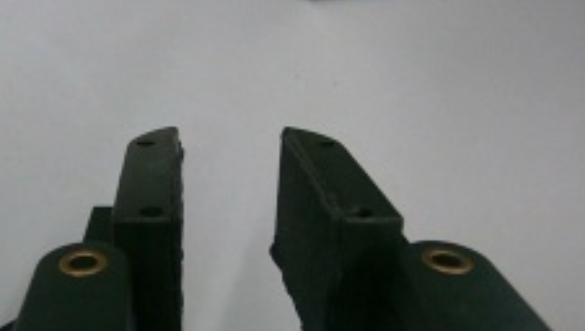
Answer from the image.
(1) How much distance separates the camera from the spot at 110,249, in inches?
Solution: 2.9 in.
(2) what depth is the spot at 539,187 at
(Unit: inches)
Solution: 7.9 in.
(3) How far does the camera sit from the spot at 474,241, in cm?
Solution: 18.1 cm.
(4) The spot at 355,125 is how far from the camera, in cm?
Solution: 19.4 cm.
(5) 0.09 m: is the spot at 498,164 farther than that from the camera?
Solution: Yes.
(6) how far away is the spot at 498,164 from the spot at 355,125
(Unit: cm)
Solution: 5.0 cm.
